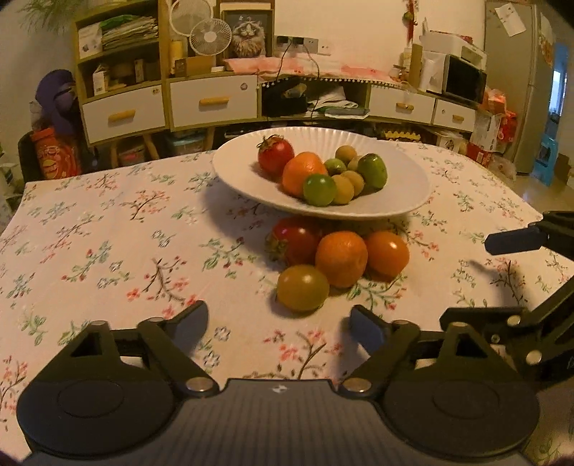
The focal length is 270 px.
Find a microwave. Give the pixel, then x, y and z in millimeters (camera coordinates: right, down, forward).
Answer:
(463, 79), at (1096, -990, 1070)

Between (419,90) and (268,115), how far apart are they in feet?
2.85

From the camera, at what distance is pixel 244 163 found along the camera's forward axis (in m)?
0.26

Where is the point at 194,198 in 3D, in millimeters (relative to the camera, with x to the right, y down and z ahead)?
(-84, -47, 254)

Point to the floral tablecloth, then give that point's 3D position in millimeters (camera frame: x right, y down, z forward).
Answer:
(108, 233), at (-156, -11, 209)

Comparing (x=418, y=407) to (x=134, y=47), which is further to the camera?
(x=134, y=47)

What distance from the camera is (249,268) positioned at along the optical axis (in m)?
0.19

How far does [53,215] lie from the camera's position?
0.24 m

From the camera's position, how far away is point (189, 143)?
41.85 inches

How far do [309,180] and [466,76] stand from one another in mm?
1685

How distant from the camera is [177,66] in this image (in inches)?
33.22

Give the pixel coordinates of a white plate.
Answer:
[402,201]

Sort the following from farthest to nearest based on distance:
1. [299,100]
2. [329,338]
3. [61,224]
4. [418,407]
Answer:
[299,100] → [61,224] → [329,338] → [418,407]

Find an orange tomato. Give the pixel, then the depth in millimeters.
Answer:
(387,253), 168 millimeters

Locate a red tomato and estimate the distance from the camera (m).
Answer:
(275,155), 0.240 m

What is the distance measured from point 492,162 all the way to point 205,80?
190.7 cm

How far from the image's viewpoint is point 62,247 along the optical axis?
0.626ft

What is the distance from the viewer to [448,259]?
19.3 centimetres

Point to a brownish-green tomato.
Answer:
(303, 288)

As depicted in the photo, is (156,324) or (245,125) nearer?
(156,324)

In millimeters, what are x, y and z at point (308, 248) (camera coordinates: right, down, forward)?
(19, 2, 174)

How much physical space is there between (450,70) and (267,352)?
5.501ft

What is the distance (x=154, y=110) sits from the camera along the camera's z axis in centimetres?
89.4
